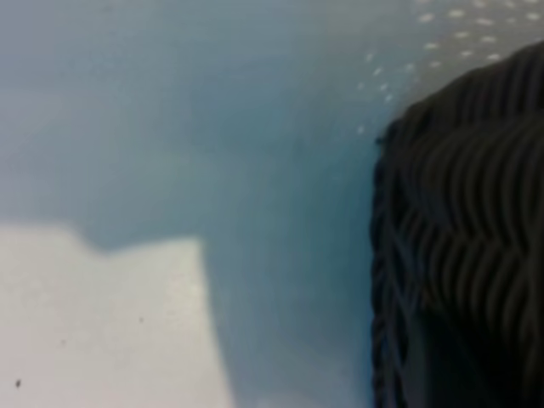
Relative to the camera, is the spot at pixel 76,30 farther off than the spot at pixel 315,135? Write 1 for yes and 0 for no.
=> 0
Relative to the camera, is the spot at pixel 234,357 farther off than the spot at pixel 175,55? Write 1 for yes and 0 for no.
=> 1
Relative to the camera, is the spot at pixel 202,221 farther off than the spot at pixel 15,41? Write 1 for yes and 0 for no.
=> 1
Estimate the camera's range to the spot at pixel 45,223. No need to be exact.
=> Approximately 9 centimetres
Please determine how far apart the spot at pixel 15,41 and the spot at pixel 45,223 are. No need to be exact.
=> Approximately 3 centimetres
